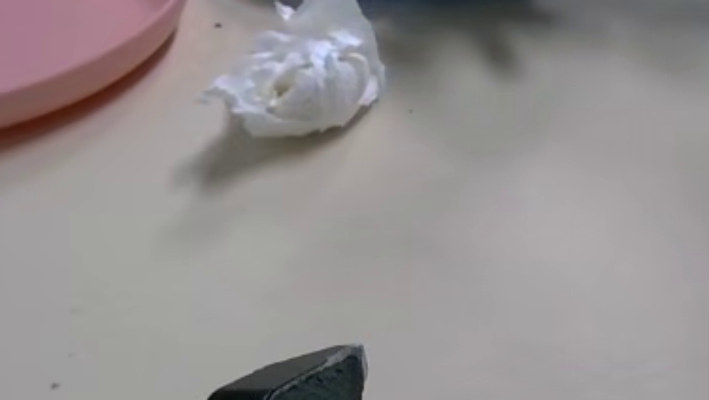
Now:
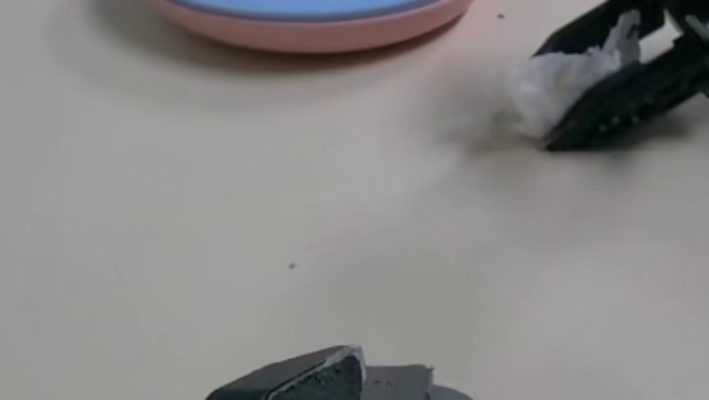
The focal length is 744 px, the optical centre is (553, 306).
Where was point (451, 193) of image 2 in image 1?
[217, 243]
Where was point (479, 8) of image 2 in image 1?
[190, 20]
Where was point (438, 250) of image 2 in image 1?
[221, 313]
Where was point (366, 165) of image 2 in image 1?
[109, 241]
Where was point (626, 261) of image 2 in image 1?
[430, 258]
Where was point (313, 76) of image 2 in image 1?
[14, 155]
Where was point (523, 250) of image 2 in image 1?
[316, 282]
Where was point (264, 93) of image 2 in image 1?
out of view
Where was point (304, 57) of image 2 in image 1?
out of view
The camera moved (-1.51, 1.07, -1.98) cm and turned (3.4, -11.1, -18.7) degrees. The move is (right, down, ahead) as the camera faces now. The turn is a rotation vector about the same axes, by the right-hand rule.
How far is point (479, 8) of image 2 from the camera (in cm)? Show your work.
In image 1: (190, 20)
Lens distortion: too large to triangulate
Depth by eye ≈ 41.3 cm
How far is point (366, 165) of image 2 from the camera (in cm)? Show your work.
In image 1: (109, 241)
Lens distortion: too large to triangulate
Depth by eye ≈ 30.7 cm
